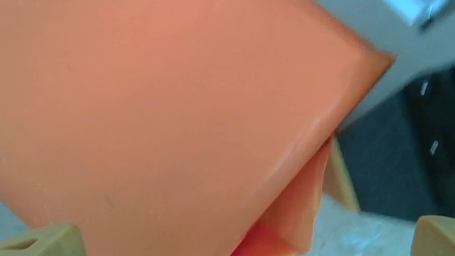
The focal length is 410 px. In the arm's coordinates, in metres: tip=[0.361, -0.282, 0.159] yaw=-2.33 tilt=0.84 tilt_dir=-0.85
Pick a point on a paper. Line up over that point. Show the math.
Paper: pixel (120, 80)
Spot straight below the gripper: (226, 243)
Error right in the image ≈ -0.047 m
Error up in the image ≈ 0.064 m
Image right, in the arm's axes = (cos(yaw), sin(yaw)) = (cos(-2.33), sin(-2.33)) = (-0.688, -0.725)
Image up, in the arm's axes = (-sin(yaw), cos(yaw)) = (0.725, -0.688)
Move = error right × image right + error up × image up = -0.047 × (-0.688, -0.725) + 0.064 × (0.725, -0.688) = (0.079, -0.010) m
Target = tip + move = (0.361, -0.282) + (0.079, -0.010) = (0.440, -0.292) m
Distance to move = √(0.079² + (-0.010)²) = 0.080 m
Lined up before the move (within 0.02 m)? 0.080 ≥ 0.02, so no
